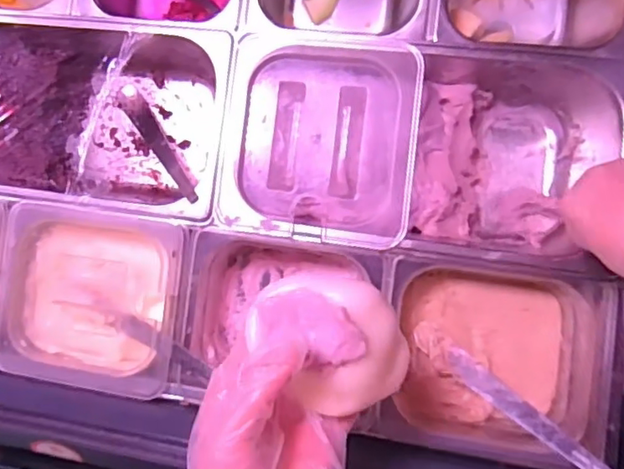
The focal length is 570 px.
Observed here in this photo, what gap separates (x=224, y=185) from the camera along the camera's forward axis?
1.641 ft

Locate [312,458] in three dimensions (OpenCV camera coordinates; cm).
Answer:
(-0.2, 12.6, 34.8)

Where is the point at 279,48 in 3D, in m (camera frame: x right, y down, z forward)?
(-0.030, -0.166, 0.499)

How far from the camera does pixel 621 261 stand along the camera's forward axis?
0.39m

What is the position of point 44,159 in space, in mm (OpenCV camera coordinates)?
(-278, -77, 557)

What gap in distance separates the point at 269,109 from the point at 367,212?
4.90 inches

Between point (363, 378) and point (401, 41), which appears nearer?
point (363, 378)

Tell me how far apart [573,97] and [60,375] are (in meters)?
0.52

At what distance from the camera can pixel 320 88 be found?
1.662 feet

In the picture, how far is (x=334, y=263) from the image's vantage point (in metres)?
0.57

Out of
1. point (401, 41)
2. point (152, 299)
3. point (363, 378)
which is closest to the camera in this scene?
point (363, 378)

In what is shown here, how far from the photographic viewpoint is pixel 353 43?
1.630 ft

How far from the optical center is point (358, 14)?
59.6 centimetres

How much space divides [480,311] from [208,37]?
347 mm

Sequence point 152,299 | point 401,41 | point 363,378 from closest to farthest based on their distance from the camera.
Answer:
1. point 363,378
2. point 401,41
3. point 152,299

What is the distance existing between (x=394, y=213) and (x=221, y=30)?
220mm

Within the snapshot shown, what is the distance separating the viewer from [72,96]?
22.49 inches

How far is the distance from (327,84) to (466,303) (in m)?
0.23

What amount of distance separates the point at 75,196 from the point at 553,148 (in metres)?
0.46

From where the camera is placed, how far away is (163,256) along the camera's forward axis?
19.76 inches

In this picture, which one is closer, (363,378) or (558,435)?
(363,378)

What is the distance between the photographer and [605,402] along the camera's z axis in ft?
1.69
